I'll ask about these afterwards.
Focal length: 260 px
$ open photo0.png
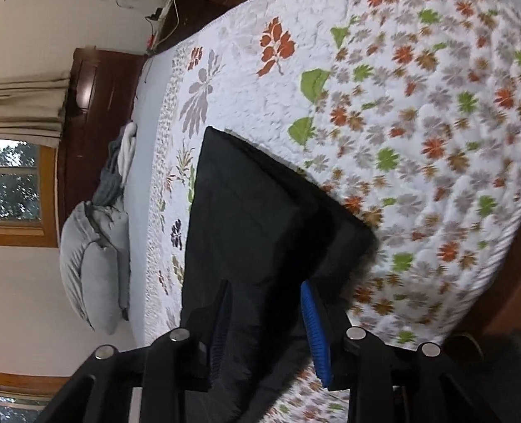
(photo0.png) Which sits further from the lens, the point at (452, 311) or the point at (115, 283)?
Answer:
Looks like the point at (115, 283).
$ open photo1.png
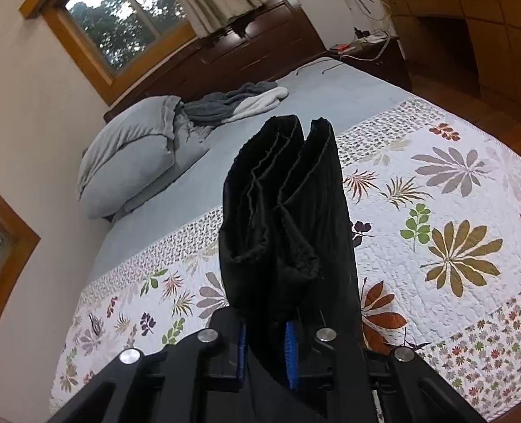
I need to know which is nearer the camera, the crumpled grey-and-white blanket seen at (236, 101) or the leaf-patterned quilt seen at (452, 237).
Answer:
The leaf-patterned quilt sits closer.
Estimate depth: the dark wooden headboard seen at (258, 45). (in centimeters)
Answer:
162.8 cm, roughly.
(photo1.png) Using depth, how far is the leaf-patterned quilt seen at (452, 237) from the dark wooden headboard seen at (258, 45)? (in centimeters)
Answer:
My estimate is 184.9 cm.
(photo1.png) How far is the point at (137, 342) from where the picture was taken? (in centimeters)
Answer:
Estimated at 62.0 cm.
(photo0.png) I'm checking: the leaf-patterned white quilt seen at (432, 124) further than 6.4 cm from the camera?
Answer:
yes
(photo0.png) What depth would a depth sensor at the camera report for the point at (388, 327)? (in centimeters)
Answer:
The camera is 14.5 cm from the point at (388, 327).
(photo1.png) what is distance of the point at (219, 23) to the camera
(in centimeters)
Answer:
The point at (219, 23) sits about 147.6 cm away.
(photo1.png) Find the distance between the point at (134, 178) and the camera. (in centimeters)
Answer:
I'd estimate 123.6 cm.
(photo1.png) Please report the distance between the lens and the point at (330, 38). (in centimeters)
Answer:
About 163.1 cm from the camera.
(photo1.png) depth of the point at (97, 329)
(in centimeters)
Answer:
Looks like 76.3 cm.
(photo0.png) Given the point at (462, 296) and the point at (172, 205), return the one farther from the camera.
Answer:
The point at (172, 205) is the more distant one.
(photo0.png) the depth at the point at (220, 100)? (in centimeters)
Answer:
Roughly 32.0 cm from the viewpoint.
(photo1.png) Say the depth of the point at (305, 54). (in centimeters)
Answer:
Its depth is about 164.0 cm.
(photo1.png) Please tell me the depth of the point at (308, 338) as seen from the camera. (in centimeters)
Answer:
It's roughly 7.5 cm from the lens.
